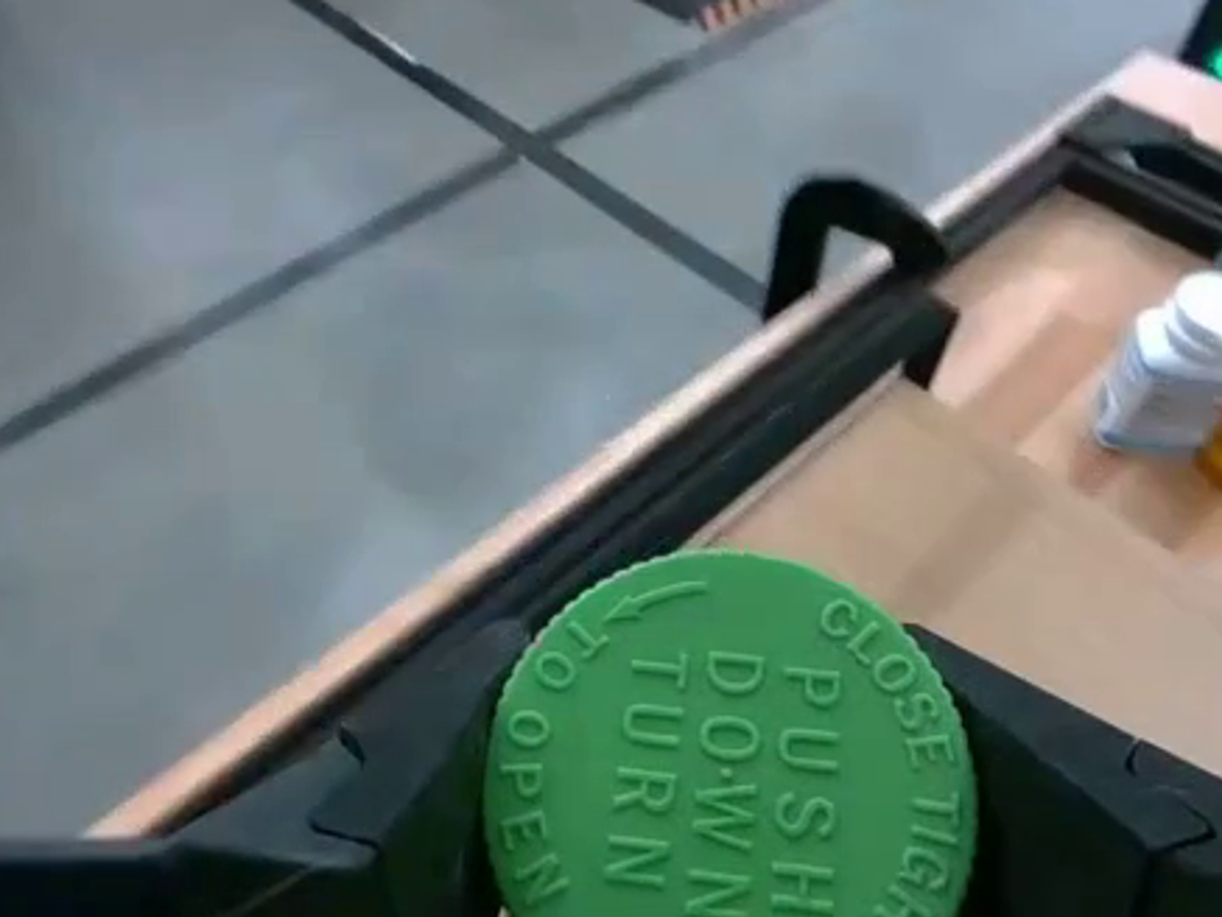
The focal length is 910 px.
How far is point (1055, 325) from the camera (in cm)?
48.6
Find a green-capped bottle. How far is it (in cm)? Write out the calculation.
Position in the image: (722, 778)
Opposite edges: (485, 777), (977, 777)
Size in the image = 977 - 485 = 492 px
True size: about 4.2 cm
Depth = focal length * true size / size in the image = 910 * 4.2 / 492 = 7.8 cm
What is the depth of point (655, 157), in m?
1.888
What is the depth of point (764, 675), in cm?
7.9
